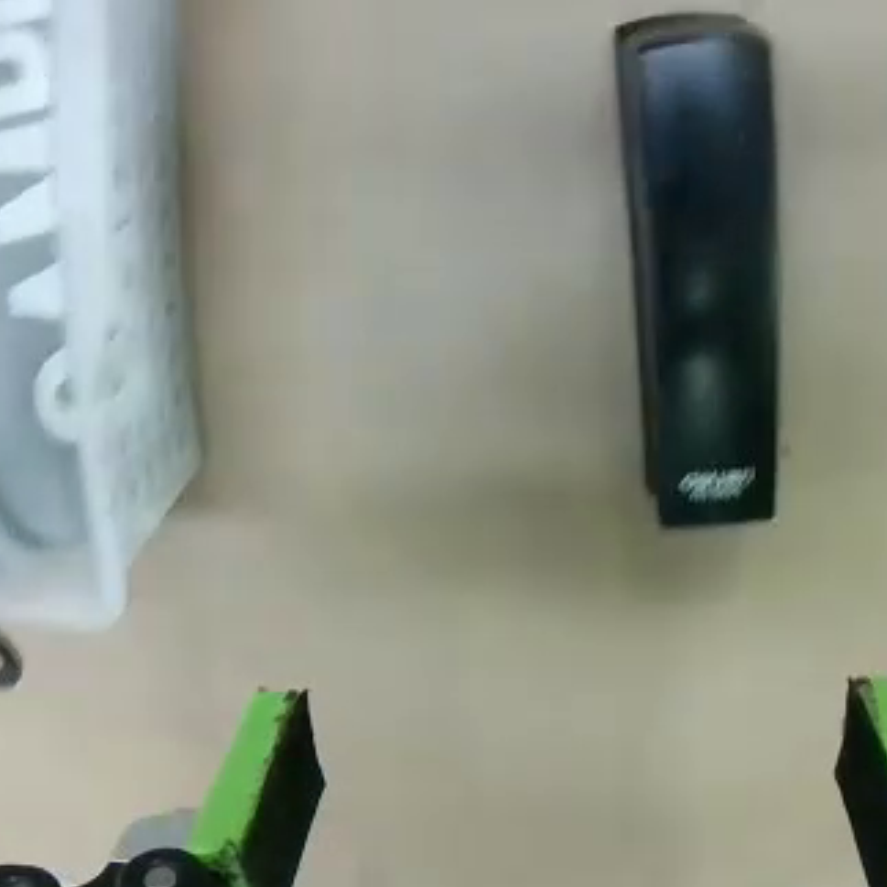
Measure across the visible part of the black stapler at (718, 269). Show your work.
Physical size ≈ 3.1 cm
Edge pixels: (631, 275), (779, 265)
Apparent size = √((779 − 631)² + (275 − 265)²) = 148 px
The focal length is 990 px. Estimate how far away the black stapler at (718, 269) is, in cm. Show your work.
Distance from the camera = focal length × physical size ÷ apparent size = 990 × 3.1 ÷ 148 = 20.7 cm
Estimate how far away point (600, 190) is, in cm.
24.2
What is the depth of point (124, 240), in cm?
21.9
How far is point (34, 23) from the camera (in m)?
0.207
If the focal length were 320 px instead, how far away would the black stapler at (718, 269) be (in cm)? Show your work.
Distance from the camera = focal length × physical size ÷ apparent size = 320 × 3.1 ÷ 148 = 6.7 cm
